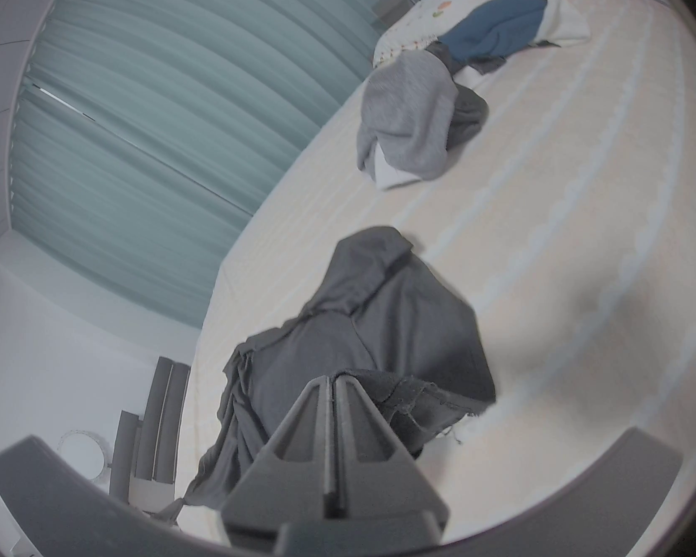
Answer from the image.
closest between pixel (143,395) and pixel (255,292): Pixel (255,292)
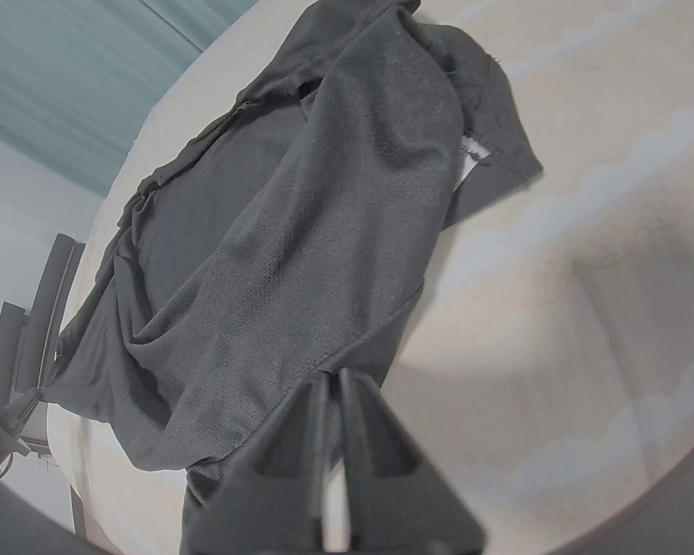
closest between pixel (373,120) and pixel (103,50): Pixel (373,120)
